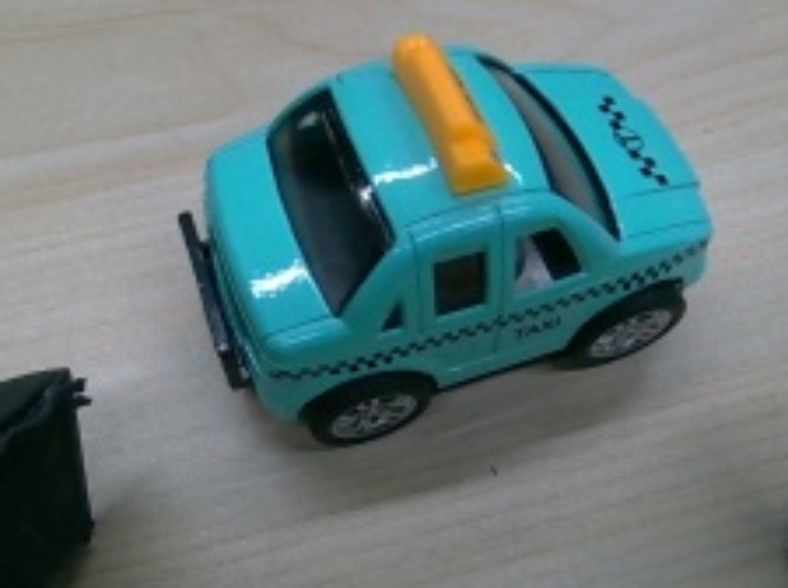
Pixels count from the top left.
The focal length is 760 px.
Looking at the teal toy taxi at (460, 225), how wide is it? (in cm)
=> about 4.0 centimeters
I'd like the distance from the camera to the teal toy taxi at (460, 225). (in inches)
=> about 3.2 inches
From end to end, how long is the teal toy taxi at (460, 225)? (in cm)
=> about 6.5 centimeters
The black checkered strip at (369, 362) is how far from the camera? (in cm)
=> about 9.1 centimeters
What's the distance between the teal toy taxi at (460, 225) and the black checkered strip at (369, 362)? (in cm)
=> about 2.0 centimeters
